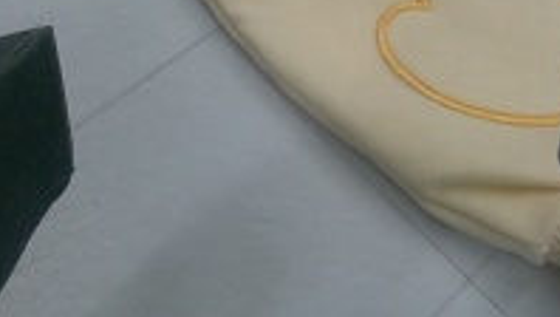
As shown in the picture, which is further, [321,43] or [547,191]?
[321,43]

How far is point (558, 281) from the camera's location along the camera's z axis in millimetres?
146

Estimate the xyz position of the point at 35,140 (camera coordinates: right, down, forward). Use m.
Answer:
(-0.034, -0.003, 0.085)

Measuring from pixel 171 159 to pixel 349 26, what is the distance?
0.057m

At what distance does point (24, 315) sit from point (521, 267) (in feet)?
0.373

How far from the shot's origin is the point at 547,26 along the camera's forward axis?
159mm

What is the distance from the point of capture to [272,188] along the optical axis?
151 mm

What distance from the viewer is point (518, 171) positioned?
138 mm

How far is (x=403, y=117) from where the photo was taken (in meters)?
0.146

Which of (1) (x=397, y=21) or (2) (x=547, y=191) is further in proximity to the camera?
(1) (x=397, y=21)

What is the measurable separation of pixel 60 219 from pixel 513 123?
10.9 centimetres

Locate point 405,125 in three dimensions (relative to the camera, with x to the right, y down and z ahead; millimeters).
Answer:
(30, -8, 145)

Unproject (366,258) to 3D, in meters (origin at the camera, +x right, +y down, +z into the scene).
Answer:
(0.020, 0.023, 0.145)

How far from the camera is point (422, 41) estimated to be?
156mm

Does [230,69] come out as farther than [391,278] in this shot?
Yes

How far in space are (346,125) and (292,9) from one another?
3.5 centimetres

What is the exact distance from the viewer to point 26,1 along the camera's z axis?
16.8cm

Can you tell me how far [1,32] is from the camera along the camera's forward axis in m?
0.163

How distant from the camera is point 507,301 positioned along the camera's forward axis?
0.470 ft

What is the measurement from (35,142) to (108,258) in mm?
61

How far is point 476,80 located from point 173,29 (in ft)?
0.267
